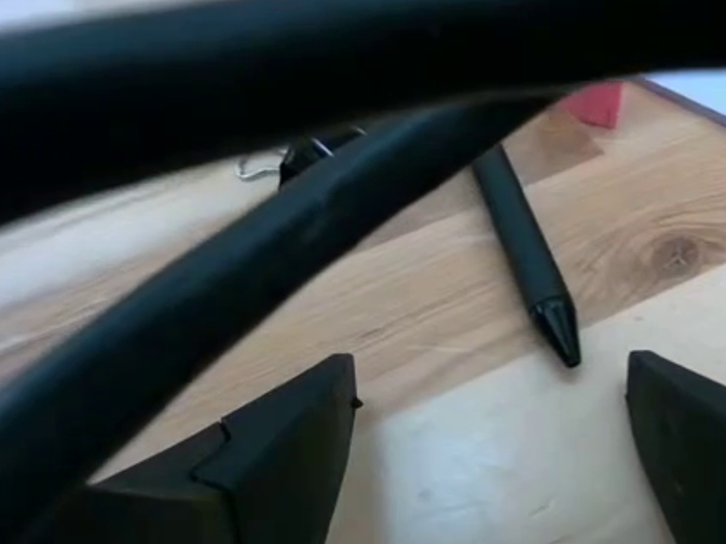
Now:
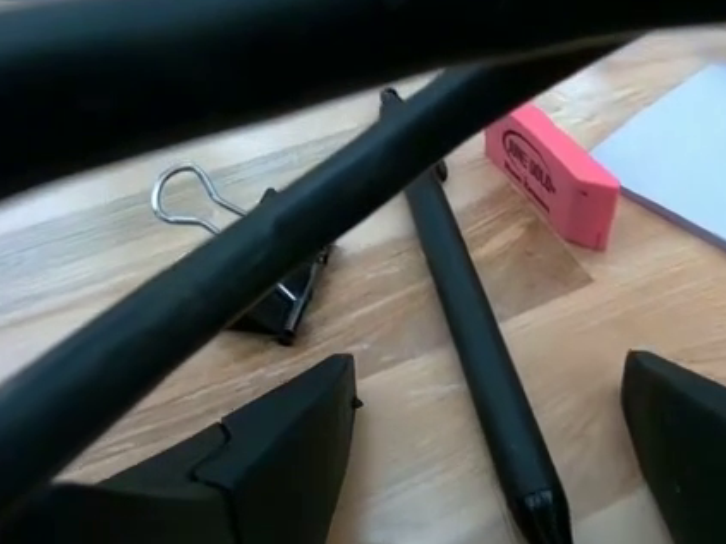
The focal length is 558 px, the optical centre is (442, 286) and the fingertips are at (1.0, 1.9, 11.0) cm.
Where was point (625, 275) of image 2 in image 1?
[632, 147]
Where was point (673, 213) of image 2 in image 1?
[677, 94]
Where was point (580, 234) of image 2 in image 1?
[593, 116]
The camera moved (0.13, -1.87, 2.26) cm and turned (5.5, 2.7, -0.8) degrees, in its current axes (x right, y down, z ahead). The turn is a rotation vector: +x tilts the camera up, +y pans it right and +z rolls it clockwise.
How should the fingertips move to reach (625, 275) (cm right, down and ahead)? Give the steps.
Match in image 1: (632, 147)
Lens distortion: small
Without the rotation = (632, 147) rotated by (-5.5, -2.7, 0.8) degrees = (601, 207)
Disparity in y = 207 - 275 = -68 px
Pixels from centre = 207 - 286 = -79 px
Depth = (focal length · move down - pixels from centre · move ahead) / disparity = (558 · (-1.87) - (-79) · 2.26) / (-68) = (-1043.46 - (-178.54)) / (-68) = -864.92 / (-68) = 12.7 cm
Right of the camera = (x - centre x) · depth / focal length = (625 - 442) · 12.7 / 558 = 4.2 cm
Down from the camera = (y - centre y) · depth / focal length = (275 - 286) · 12.7 / 558 = -0.3 cm
Offset = (right, down, depth) - fingertips = (4.2, -0.3, 12.7) - (1.0, 1.9, 11.0) = (3.2, -2.2, 1.7) cm
Between the fingers? no
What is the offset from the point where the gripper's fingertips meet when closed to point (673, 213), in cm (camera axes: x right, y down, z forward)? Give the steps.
Match in image 1: (677, 94)
Lens distortion: small
Without the rotation = (677, 94) rotated by (-5.5, -2.7, 0.8) degrees = (643, 158)
Disparity in y = 158 - 213 = -55 px
Pixels from centre = 158 - 286 = -128 px
Depth = (focal length · move down - pixels from centre · move ahead) / disparity = (558 · (-1.87) - (-128) · 2.26) / (-55) = (-1043.46 - (-289.28)) / (-55) = -754.18 / (-55) = 13.7 cm
Right of the camera = (x - centre x) · depth / focal length = (673 - 442) · 13.7 / 558 = 5.7 cm
Down from the camera = (y - centre y) · depth / focal length = (213 - 286) · 13.7 / 558 = -1.8 cm
Offset = (right, down, depth) - fingertips = (5.7, -1.8, 13.7) - (1.0, 1.9, 11.0) = (4.7, -3.7, 2.7) cm
Between the fingers? no
